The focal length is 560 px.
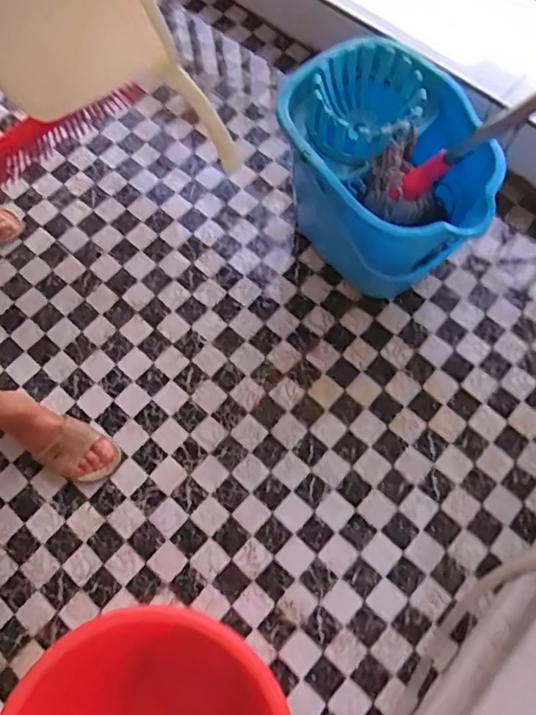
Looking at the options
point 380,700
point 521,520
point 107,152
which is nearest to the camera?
point 380,700

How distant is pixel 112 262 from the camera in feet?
3.694

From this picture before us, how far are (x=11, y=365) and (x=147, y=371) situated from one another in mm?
258

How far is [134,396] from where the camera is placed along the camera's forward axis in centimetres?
101.8

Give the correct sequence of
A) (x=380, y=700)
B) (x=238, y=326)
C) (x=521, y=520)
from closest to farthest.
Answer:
(x=380, y=700), (x=521, y=520), (x=238, y=326)

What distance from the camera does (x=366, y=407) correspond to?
3.281ft

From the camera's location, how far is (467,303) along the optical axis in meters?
1.070

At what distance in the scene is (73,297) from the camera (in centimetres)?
108.6

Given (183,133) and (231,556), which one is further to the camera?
(183,133)

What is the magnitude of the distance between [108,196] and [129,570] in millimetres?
745

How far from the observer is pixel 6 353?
1.049 metres

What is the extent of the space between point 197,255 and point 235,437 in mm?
383

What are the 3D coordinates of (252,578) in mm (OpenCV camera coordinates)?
(-25, 356, 902)

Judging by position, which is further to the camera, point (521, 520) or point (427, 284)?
point (427, 284)

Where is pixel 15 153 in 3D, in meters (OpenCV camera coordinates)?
(-0.554, -0.447, 1.230)

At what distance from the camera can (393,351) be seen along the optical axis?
104.2 centimetres

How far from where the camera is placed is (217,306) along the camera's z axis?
1.085 meters

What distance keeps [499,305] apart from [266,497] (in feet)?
1.853

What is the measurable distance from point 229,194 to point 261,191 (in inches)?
2.71

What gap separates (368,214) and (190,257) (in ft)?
1.379

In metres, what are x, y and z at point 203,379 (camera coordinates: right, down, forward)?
(-0.117, 0.041, 1.024)

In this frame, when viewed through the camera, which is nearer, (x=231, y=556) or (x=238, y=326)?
(x=231, y=556)

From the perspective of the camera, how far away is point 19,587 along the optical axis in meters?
0.908
